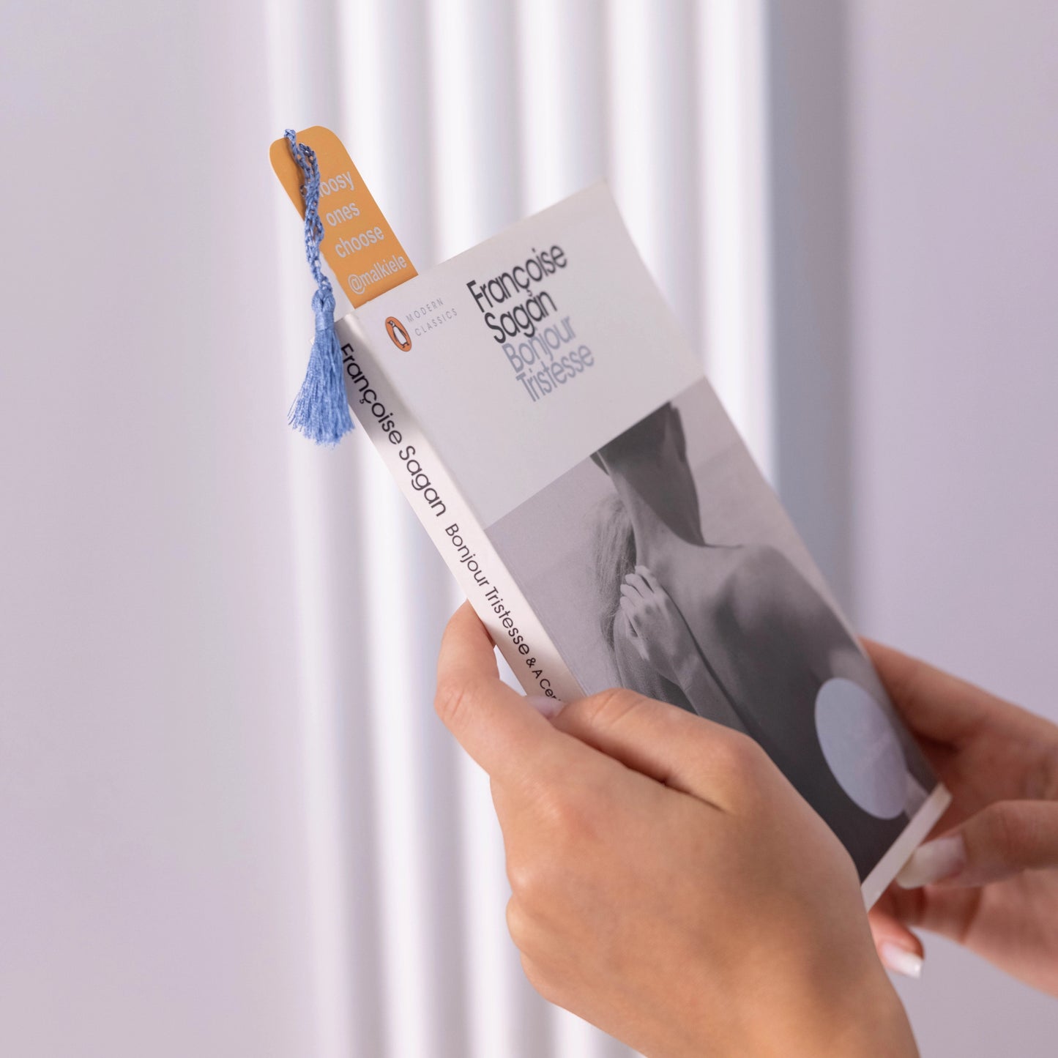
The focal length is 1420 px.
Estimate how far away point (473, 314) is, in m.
0.392
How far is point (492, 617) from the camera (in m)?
0.381
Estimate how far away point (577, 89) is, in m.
0.593
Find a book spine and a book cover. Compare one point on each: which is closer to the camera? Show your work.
Book spine: pixel (449, 520), depth ≈ 37.4 cm
Book cover: pixel (622, 512), depth ≈ 41.4 cm
Depths: 37.4 < 41.4
Closer to the camera: book spine
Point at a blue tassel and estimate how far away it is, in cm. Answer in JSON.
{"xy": [326, 351], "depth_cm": 35.9}
